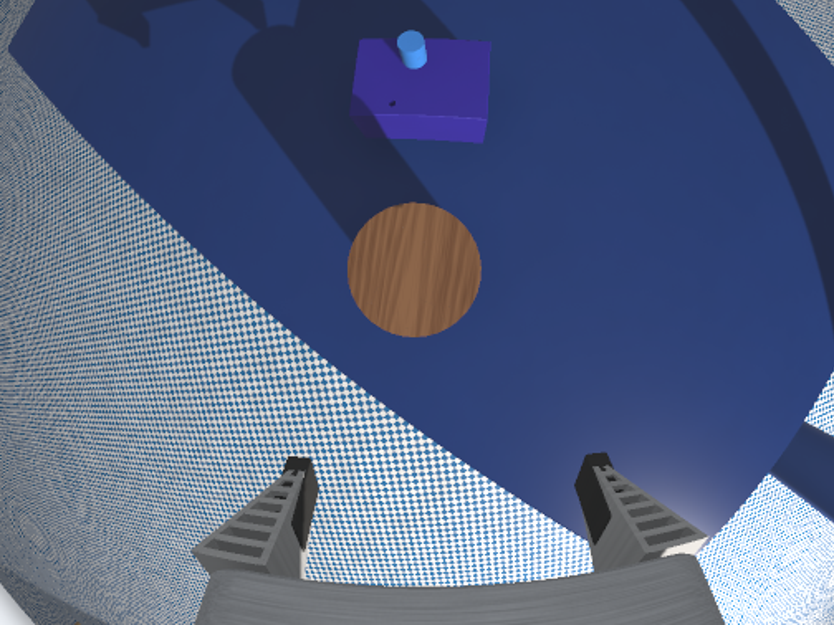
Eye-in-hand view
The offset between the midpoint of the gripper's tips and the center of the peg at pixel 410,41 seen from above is 19cm.
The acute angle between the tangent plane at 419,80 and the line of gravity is 90°.
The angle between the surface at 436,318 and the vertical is 90°.
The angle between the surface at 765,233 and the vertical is 90°.
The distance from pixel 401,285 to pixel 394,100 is 11cm.
